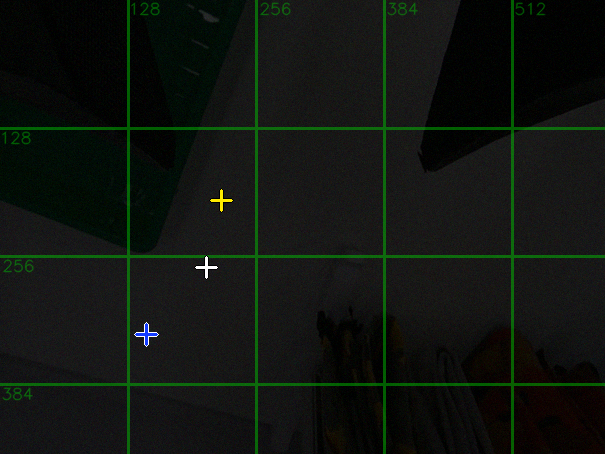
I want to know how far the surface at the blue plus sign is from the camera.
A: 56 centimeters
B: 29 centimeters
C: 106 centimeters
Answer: A
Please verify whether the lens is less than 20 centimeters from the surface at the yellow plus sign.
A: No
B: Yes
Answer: A
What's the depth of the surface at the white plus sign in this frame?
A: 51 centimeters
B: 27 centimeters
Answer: A
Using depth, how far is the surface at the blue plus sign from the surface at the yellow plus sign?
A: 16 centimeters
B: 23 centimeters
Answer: B
